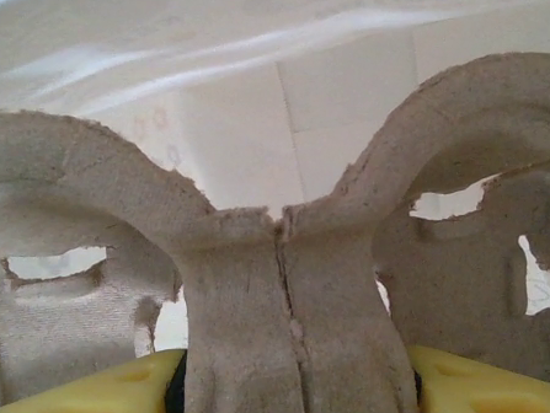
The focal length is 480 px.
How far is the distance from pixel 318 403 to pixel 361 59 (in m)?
0.21

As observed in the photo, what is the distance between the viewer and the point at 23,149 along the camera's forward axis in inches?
2.69

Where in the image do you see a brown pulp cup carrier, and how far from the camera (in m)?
[284, 284], 0.071 m

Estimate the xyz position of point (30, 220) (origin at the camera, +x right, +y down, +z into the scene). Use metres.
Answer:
(-0.043, 0.002, 0.086)

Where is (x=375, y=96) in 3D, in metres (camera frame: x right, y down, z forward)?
(0.053, -0.058, 0.250)

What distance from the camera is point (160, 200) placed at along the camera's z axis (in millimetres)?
69

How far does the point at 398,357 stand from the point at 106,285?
0.194 ft

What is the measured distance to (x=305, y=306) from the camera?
0.07m

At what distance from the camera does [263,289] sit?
7.2 cm

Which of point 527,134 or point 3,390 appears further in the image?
point 3,390

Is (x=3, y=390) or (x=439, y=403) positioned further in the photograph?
(x=3, y=390)

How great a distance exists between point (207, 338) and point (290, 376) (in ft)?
0.04

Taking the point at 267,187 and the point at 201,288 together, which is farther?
the point at 267,187

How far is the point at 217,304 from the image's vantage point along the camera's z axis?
7.3 cm

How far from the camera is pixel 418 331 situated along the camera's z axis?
0.310ft

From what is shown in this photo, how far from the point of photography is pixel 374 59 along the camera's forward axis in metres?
0.24

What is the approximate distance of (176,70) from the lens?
276mm
